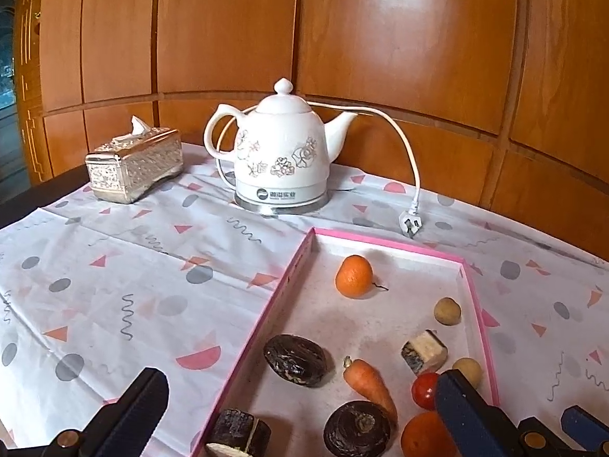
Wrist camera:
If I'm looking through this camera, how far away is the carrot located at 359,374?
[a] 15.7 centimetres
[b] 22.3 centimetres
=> [b]
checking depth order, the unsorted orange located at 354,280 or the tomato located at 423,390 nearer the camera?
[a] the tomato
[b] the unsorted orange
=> [a]
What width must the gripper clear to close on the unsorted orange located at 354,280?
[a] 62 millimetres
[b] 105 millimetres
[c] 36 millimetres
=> [c]
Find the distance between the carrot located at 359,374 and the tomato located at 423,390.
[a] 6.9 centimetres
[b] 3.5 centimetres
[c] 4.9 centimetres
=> [c]
